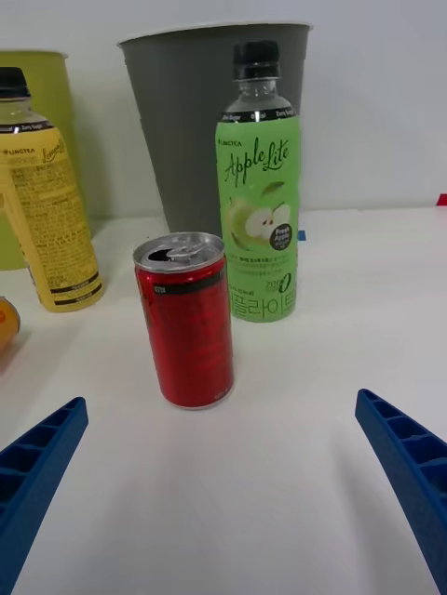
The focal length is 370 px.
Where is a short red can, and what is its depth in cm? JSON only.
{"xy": [184, 321], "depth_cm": 19.9}
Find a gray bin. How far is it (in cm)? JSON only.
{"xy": [182, 112], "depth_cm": 35.4}
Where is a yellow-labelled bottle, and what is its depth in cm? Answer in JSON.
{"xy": [42, 204], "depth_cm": 30.4}
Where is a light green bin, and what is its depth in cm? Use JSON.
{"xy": [53, 102], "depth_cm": 41.3}
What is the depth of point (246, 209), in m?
0.27
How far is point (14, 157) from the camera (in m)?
0.28
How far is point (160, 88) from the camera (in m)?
0.35
